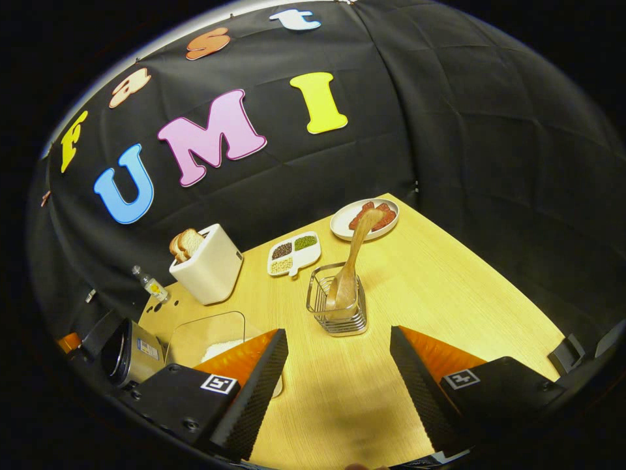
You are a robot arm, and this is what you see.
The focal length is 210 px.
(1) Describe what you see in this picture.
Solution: A fisheye view shows a two-jawed gripper over a light yellow tabletop with a white toaster holding bread, a divided white dish, a wire basket with a wooden utensil and a plate of reddish food. A small bottle and a clear tray are on the left. Behind the table, black cloth is decorated with colourful letters.
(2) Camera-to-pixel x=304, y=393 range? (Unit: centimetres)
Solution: 23.6 centimeters
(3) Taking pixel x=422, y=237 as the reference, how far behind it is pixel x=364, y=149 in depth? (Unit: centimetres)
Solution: 33.6 centimeters
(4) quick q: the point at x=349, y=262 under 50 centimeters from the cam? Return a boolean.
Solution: true
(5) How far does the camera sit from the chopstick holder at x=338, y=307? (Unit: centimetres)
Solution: 28.9 centimeters
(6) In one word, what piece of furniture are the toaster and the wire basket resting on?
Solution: Table
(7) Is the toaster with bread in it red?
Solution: No, it's white.
